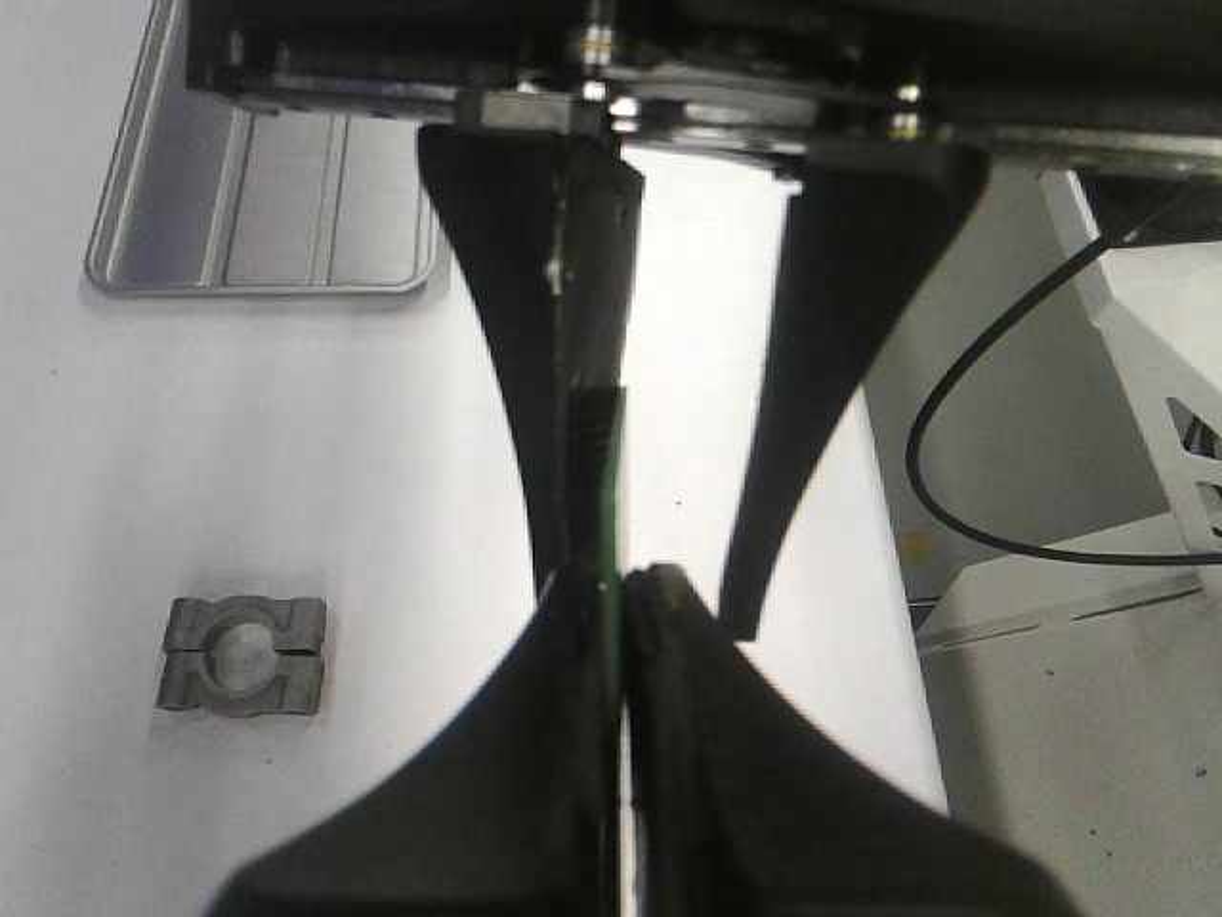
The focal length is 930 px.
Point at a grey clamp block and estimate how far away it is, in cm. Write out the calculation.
Position in the image: (243, 658)
Opposite edges: (166, 653), (321, 658)
Apparent size = sqrt((321 - 166)^2 + (658 - 653)^2) = 155 px
Real size: about 5.2 cm
Depth = focal length * real size / apparent size = 930 * 5.2 / 155 = 31.2 cm
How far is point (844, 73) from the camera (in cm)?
12.3
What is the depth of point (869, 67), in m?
0.119
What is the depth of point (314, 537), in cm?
35.2
